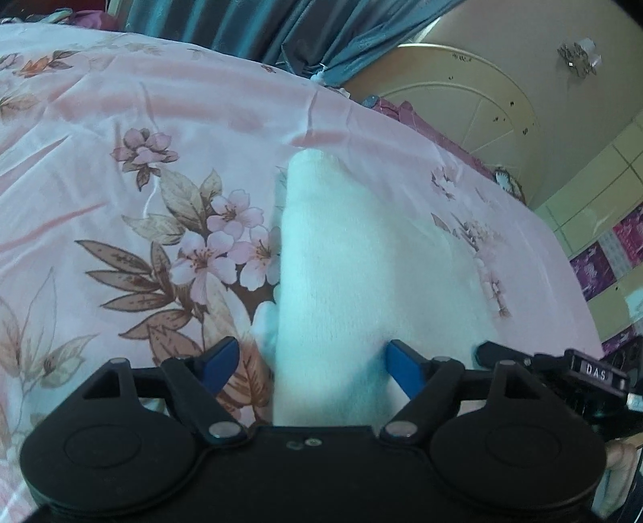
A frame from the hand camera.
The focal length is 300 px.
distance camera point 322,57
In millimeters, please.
1156 mm

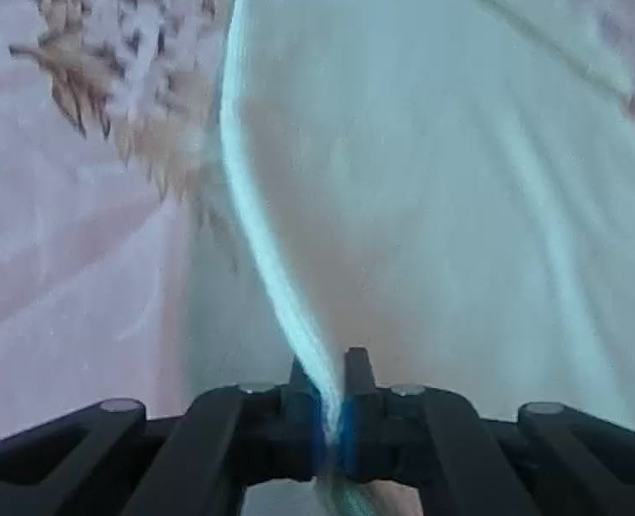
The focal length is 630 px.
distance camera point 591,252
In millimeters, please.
304 mm

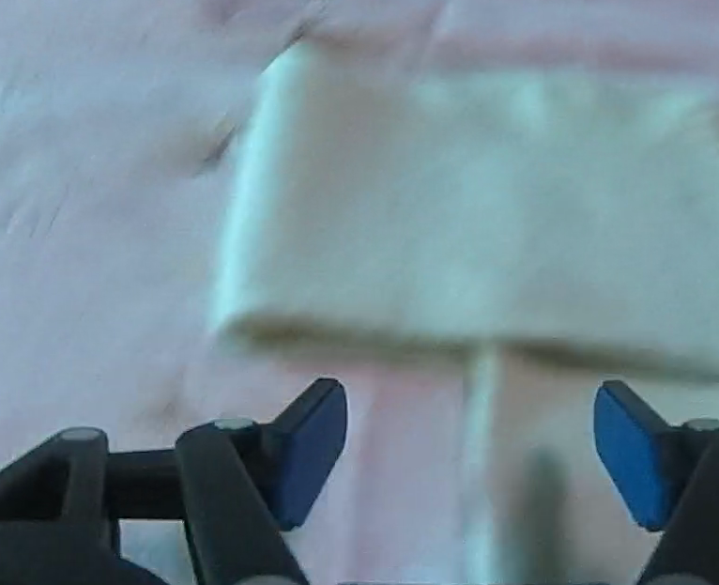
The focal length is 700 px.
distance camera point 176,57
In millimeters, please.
302 mm

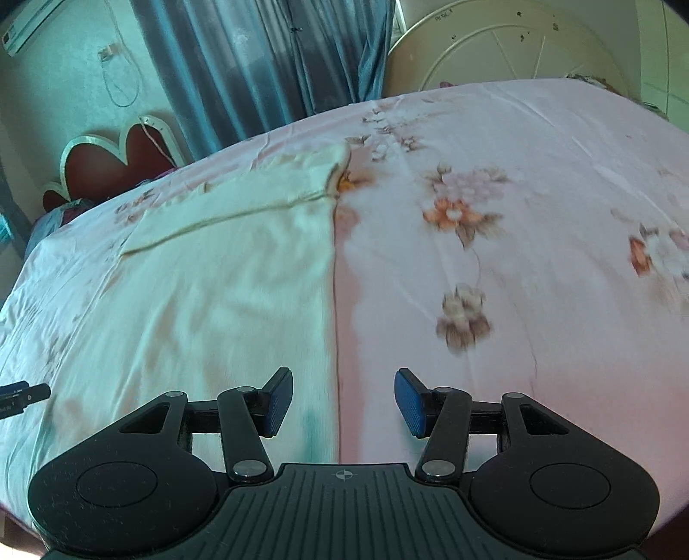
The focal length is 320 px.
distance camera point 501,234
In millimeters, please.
259 mm

